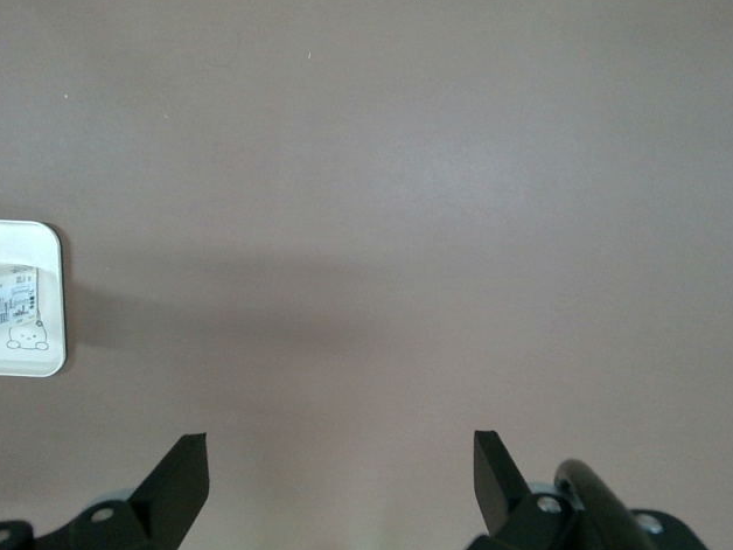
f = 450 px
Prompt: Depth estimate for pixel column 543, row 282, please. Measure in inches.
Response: About 24.0in.

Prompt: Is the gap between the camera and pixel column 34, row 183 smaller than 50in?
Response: Yep

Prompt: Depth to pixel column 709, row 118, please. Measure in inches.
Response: About 22.5in.

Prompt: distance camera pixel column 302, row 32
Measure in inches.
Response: Around 22.6in.

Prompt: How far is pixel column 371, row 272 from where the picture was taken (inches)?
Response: Close to 24.3in.

